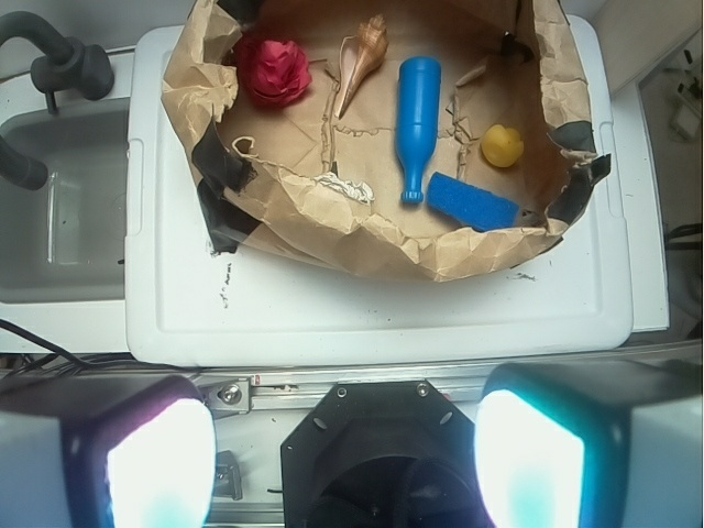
The glossy blue bottle at (415, 125) is how far from the camera? I'd say 29.0 centimeters.
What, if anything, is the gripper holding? The gripper is not holding anything.
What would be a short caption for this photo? Small colorful items in a paper bag
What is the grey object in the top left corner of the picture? A faucet
Need to know if point (540, 154) is further from the camera than the basin at (83, 209). Answer yes or no. No
what is distance between the blue sponge at (474, 202) and the glossy blue bottle at (415, 125) Straight line: 7.8 centimeters.
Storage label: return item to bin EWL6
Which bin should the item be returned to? EWL6
